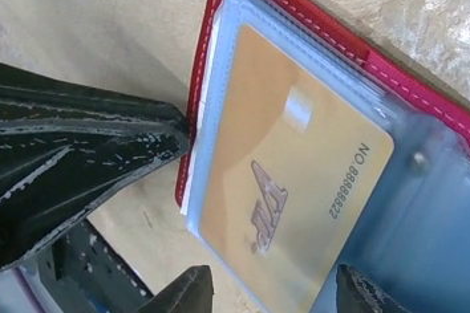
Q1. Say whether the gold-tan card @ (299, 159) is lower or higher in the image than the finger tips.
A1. In the image, the gold-tan card @ (299, 159) appears higher than the finger tips.

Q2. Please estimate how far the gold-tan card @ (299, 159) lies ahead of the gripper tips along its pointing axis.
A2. About 0.7 inches, forward only.

